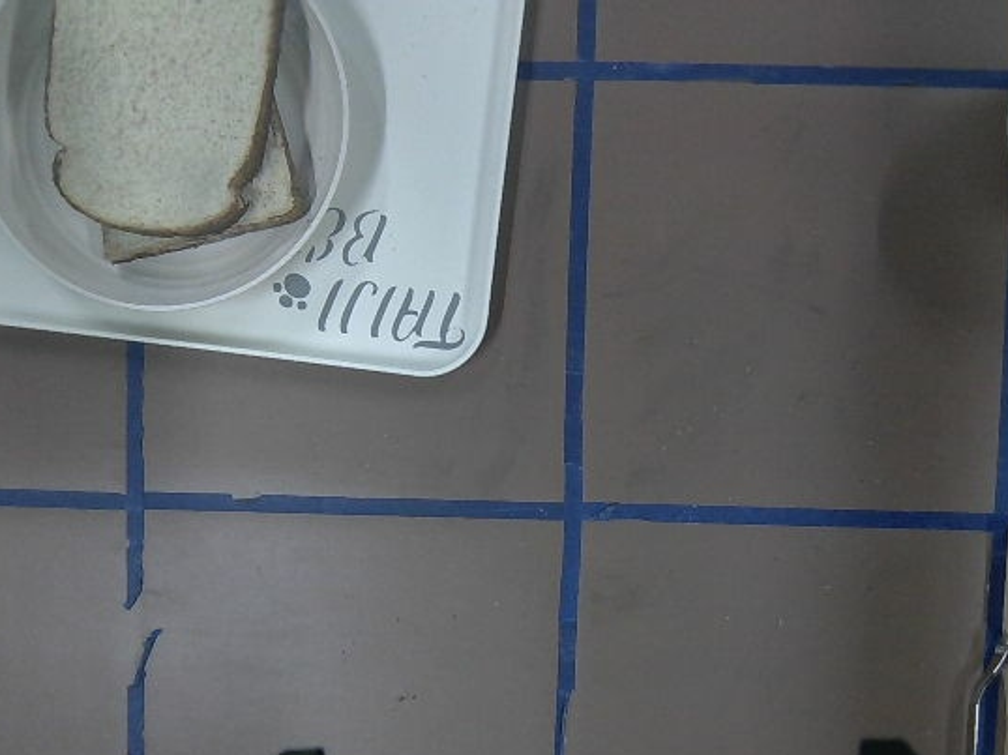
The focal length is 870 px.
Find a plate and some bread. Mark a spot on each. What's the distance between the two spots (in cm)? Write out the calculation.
Plate: pixel (14, 145), depth ≈ 47.7 cm
Bread: pixel (158, 94), depth ≈ 43.2 cm
Difference across the image ≈ 9.9 cm
Depth difference = 47.7 − 43.2 = 4.5 cm
Distance = √(difference across the image² + depth difference²) = √(9.9² + 4.5²) = 10.9 cm
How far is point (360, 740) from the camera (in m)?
0.494
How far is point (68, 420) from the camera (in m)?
0.484
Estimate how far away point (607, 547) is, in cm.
48.6
